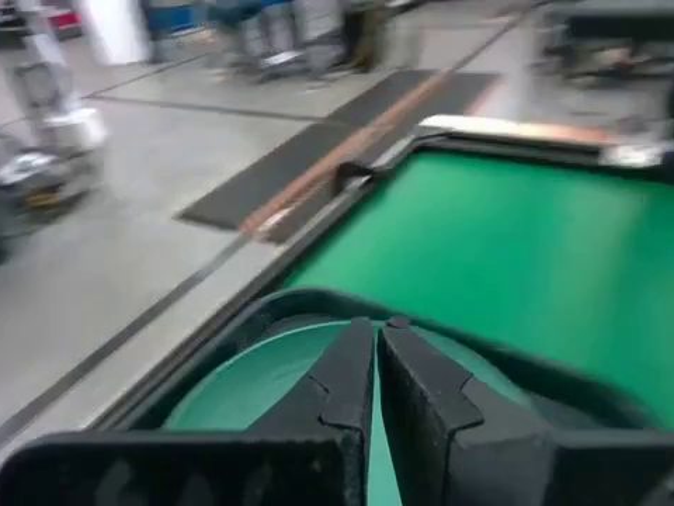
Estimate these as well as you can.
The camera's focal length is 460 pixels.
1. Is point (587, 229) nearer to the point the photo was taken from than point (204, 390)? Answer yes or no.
No
